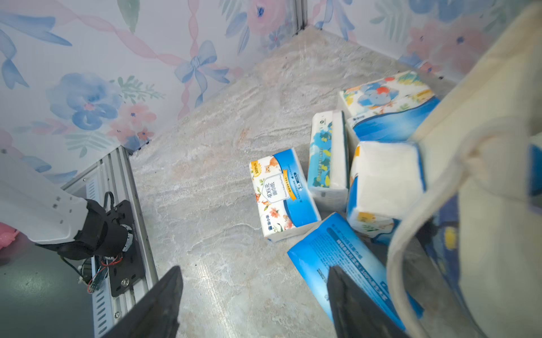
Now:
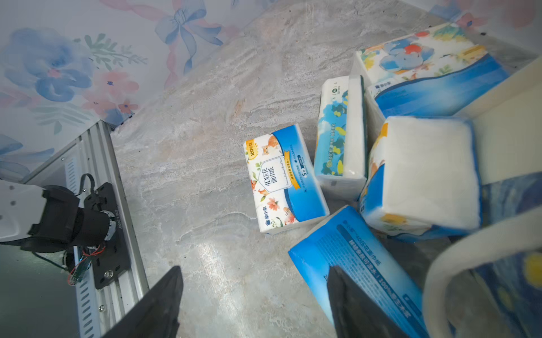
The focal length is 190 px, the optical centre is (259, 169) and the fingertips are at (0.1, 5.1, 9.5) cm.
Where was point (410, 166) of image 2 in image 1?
[376, 177]
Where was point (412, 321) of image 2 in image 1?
[388, 303]
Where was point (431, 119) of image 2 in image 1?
[390, 143]
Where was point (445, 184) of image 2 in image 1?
[400, 189]
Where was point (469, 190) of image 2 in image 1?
[417, 193]
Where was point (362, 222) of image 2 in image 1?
[348, 225]
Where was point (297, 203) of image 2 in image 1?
[294, 211]
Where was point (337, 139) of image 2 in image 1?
[324, 159]
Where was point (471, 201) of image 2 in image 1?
[417, 200]
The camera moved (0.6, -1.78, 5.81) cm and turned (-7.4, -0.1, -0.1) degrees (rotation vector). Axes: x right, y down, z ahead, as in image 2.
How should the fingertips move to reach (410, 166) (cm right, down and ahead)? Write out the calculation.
In image 1: (376, 177)
Lens distortion: small
With the camera's turn undone = (376, 177) rotated by (7.4, 0.1, 0.1) degrees = (377, 153)
Shift in x = 377 - 410 = -33 px
Pixels from centre = 377 - 259 = 118 px
Depth = (focal length × move right - pixels from centre × move ahead) / shift = (190 × 0.6 - 118 × 5.81) / (-33) = (114 - 685.58) / (-33) = -571.58 / (-33) = 17.3 cm
Right of the camera ≈ 13.9 cm
Down from the camera ≈ -0.2 cm
From the fingertips = (right, down, depth) - fingertips = (13.9, -0.2, 17.3) - (0.1, 5.1, 9.5) = (13.8, -5.3, 7.8) cm
Would closing now pinch that exact spot? no
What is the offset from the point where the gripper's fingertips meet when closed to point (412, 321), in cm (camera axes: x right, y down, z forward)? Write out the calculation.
In image 1: (388, 303)
Lens distortion: small
With the camera's turn undone = (388, 303) rotated by (7.4, 0.1, 0.1) degrees = (378, 269)
Shift in y = 269 - 321 = -52 px
Pixels from centre = 269 - 169 = 100 px
Depth = (focal length × move down - pixels from centre × move ahead) / shift = (190 × (-1.78) - 100 × 5.81) / (-52) = (-338.2 - 581) / (-52) = -919.2 / (-52) = 17.7 cm
Right of the camera ≈ 14.4 cm
Down from the camera ≈ 13.3 cm
From the fingertips = (right, down, depth) - fingertips = (14.4, 13.3, 17.7) - (0.1, 5.1, 9.5) = (14.3, 8.2, 8.2) cm
Would closing now pinch that exact spot? no
